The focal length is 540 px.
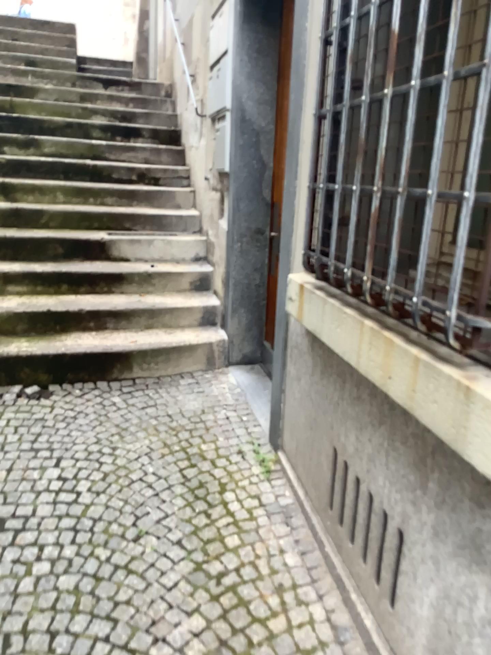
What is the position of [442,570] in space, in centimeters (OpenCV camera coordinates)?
(40, 51, 109)

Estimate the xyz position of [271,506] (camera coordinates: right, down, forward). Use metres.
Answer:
(0.10, 0.68, 1.95)

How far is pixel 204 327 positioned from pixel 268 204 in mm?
867

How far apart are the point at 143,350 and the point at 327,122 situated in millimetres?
1943

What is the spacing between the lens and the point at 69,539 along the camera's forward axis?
1.78 metres

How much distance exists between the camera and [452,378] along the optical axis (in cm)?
93

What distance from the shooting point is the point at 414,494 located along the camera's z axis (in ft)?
3.95

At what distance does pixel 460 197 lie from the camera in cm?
92

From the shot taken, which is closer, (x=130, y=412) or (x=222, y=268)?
(x=130, y=412)

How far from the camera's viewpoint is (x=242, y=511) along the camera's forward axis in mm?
1924

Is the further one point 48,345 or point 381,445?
point 48,345

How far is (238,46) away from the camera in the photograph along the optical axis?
9.58 ft

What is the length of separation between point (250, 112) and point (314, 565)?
230cm

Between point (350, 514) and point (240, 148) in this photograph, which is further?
point (240, 148)

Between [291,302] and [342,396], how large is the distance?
18.4 inches

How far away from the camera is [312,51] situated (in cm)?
172

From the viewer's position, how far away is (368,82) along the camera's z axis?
4.16 feet

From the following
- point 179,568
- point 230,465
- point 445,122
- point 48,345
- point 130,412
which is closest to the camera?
point 445,122

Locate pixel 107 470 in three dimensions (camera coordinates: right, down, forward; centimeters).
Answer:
(-55, 60, 215)

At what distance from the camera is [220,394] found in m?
2.88

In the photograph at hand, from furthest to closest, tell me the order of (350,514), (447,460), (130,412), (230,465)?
(130,412)
(230,465)
(350,514)
(447,460)

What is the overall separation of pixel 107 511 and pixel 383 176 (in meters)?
1.47

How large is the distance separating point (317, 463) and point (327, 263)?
0.68m
